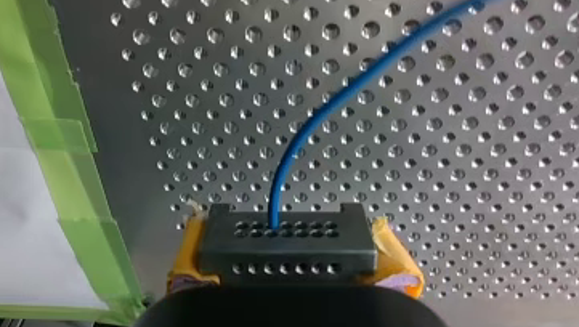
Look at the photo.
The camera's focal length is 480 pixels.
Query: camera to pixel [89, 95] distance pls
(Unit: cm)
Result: Around 28.4 cm.
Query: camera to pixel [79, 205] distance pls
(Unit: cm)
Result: Around 34.8 cm.
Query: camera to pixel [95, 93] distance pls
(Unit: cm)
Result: Around 28.3 cm.
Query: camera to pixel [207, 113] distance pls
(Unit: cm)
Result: Around 29.1 cm.
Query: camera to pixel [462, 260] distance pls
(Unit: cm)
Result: Around 36.7 cm.
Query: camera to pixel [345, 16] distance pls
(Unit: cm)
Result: Around 24.5 cm.
